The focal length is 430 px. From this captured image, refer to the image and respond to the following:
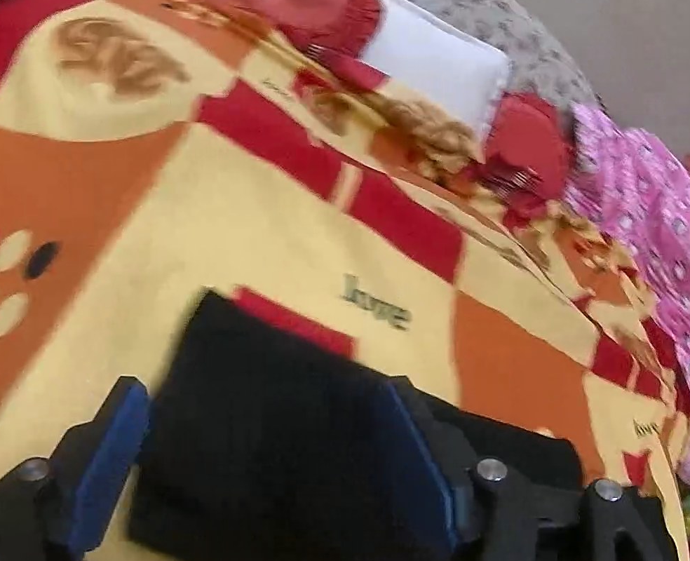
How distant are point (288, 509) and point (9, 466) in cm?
11.5

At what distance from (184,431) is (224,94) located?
42.1 cm

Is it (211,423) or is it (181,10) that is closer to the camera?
(211,423)

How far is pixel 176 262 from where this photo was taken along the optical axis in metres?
0.238

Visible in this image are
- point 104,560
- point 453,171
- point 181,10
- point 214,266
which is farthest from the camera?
point 453,171

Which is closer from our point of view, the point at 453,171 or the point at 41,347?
the point at 41,347

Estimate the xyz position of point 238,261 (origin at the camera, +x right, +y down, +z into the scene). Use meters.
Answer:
(-0.067, -0.012, 0.266)

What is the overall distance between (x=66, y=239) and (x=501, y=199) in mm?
838

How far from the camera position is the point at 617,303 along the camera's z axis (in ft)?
2.659

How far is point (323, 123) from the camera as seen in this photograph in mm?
664

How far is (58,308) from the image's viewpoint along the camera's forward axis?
185 millimetres

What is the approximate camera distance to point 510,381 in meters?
0.353

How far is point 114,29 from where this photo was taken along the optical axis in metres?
0.396

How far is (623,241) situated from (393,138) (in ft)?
2.754

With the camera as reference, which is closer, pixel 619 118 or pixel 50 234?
pixel 50 234

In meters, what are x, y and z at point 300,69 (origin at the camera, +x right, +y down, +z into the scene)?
(-0.065, -0.365, 0.683)

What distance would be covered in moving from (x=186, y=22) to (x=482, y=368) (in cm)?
63.2

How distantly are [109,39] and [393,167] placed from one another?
50.3 cm

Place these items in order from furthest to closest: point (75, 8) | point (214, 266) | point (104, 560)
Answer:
1. point (75, 8)
2. point (214, 266)
3. point (104, 560)

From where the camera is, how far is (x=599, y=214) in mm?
1066

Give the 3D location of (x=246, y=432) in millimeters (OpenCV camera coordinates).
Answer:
(-39, 63, 168)

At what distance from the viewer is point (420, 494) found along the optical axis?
8.0 cm

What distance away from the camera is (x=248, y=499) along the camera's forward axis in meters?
0.151
